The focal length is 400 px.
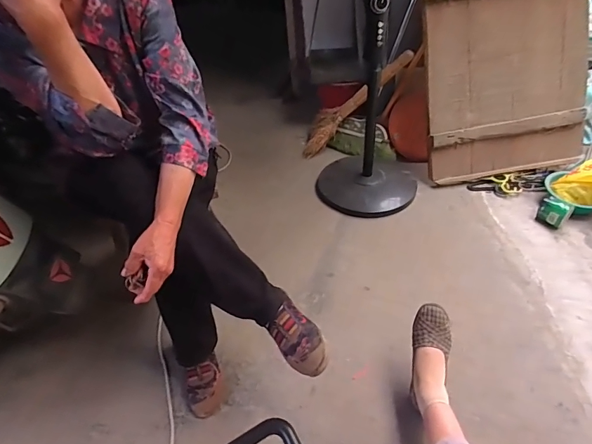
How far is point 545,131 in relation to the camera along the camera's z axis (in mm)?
1499

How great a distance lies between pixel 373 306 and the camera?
114.0 centimetres

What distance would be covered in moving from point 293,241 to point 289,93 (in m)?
1.15

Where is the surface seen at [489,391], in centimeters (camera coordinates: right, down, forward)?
(45.1, 39.6, 92.8)

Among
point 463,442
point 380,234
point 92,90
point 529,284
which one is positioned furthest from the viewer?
point 380,234

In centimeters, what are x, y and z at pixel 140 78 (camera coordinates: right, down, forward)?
(-29.5, -27.1, 74.8)

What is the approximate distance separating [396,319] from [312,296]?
0.24 metres

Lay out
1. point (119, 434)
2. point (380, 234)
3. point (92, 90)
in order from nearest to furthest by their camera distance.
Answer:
point (92, 90), point (119, 434), point (380, 234)

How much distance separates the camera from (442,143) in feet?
4.77

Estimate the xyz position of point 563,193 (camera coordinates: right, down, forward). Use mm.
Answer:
(928, -99, 1381)

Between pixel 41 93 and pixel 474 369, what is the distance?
42.33 inches

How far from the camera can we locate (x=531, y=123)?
1.49 metres

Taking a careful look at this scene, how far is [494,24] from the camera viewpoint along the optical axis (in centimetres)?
136.6

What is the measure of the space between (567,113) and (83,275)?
170.9 cm

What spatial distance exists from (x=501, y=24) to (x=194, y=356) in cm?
144.8

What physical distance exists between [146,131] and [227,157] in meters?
0.98

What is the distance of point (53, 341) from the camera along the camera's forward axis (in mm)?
1056

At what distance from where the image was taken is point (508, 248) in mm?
1271

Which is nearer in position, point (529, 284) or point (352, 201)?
point (529, 284)

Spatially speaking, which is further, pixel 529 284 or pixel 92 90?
pixel 529 284

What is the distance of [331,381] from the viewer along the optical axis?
0.98 m

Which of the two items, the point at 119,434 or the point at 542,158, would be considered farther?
the point at 542,158

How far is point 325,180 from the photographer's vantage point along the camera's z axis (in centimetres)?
157.1
